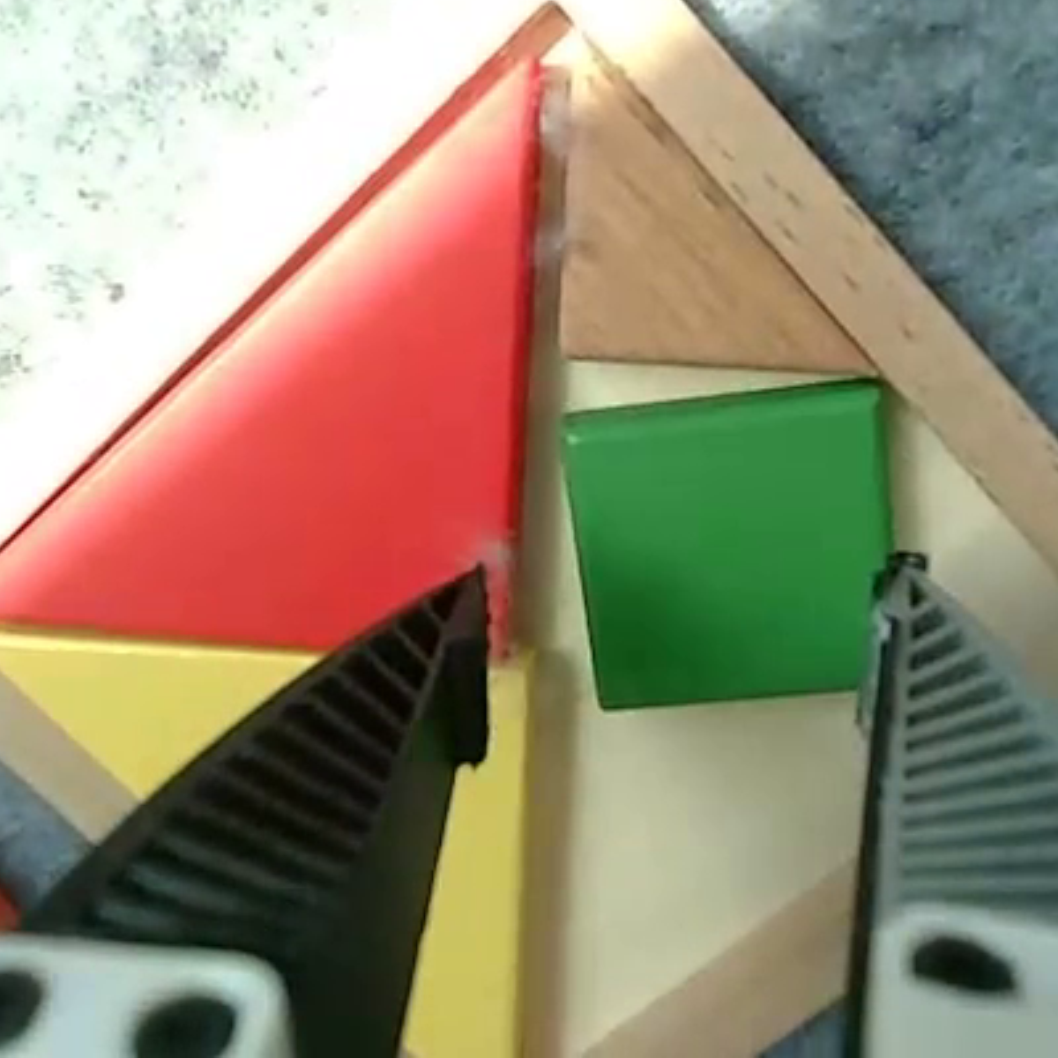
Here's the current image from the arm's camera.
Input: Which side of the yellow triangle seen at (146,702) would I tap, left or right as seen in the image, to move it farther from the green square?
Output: right
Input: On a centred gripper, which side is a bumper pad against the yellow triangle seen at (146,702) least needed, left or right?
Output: right
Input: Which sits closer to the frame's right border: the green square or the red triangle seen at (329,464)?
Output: the green square
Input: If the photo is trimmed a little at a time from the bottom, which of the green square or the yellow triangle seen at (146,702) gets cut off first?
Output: the yellow triangle
